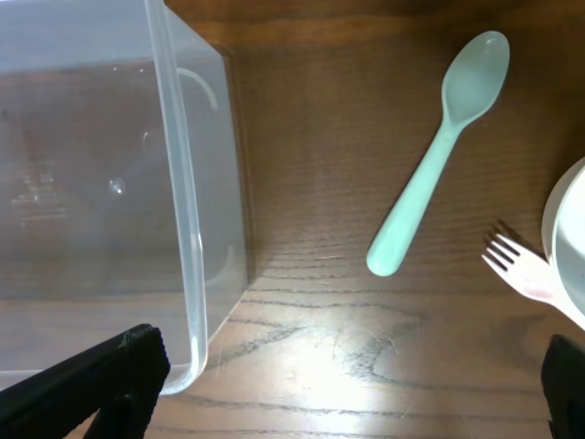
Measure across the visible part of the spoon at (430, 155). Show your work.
Real span ≈ 15.9 cm
Edge pixels: (368, 265), (500, 34)
Span in pixels = sqrt((500 - 368)^2 + (265 - 34)^2) = 266 px
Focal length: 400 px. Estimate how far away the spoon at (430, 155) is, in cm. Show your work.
Distance = focal length * real span / span in pixels = 400 * 15.9 / 266 = 23.9 cm
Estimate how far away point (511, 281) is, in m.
0.254
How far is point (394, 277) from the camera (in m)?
0.263
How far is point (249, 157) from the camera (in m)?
0.259
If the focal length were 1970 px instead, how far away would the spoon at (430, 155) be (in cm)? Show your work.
Distance = focal length * real span / span in pixels = 1970 * 15.9 / 266 = 117.8 cm
